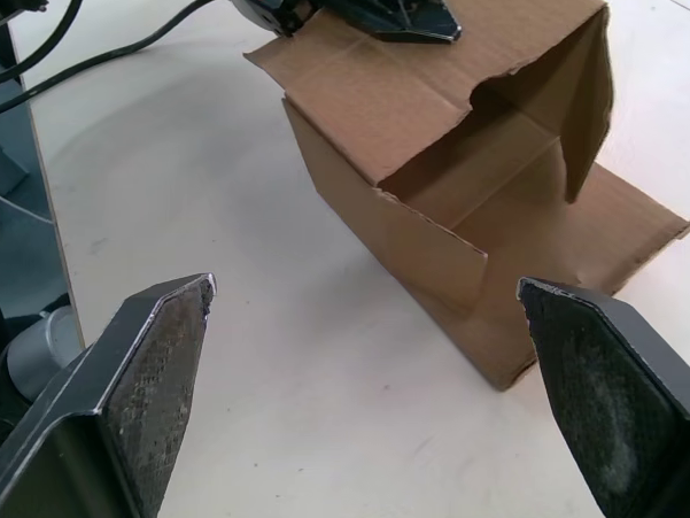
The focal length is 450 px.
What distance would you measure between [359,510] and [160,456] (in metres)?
0.12

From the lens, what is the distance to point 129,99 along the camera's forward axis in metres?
0.30

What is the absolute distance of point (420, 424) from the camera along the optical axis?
178 millimetres

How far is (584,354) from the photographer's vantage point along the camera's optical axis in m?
0.08

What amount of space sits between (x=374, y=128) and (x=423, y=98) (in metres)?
0.02

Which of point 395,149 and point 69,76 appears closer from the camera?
point 395,149

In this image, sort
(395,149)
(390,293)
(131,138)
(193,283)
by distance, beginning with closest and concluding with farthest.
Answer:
(193,283) → (395,149) → (390,293) → (131,138)

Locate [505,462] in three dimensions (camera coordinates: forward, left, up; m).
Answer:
(0.166, -0.060, -0.076)

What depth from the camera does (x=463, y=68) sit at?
0.16 m

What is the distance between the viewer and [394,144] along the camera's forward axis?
149 millimetres

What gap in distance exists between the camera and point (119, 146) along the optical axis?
0.28 m

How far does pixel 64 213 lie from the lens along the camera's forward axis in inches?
10.44

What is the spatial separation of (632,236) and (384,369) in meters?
0.12

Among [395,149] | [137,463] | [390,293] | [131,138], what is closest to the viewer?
[137,463]

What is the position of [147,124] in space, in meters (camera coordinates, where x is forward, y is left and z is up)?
(0.288, 0.128, 0.087)

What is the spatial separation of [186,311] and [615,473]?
78 mm

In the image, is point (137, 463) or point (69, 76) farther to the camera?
point (69, 76)

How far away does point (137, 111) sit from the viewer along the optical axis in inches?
11.63

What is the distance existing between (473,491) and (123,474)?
0.460 ft

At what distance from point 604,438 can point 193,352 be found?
0.244 ft

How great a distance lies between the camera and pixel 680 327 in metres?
0.17

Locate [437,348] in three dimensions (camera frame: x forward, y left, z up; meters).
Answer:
(0.190, -0.039, -0.038)

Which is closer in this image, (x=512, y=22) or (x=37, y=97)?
(x=512, y=22)
